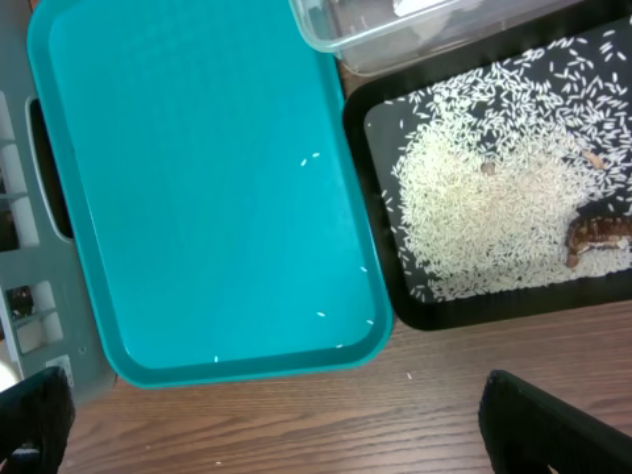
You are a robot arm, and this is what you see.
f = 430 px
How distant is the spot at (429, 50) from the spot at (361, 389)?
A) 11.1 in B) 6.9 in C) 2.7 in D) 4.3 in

A) 11.1 in

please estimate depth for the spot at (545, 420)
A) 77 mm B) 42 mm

A) 77 mm

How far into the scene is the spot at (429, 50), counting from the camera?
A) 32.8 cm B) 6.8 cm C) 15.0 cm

A) 32.8 cm

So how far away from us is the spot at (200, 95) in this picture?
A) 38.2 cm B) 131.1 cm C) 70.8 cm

A) 38.2 cm

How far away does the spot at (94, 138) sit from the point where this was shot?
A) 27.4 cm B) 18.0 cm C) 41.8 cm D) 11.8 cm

C) 41.8 cm

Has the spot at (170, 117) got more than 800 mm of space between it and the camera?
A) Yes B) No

B) No

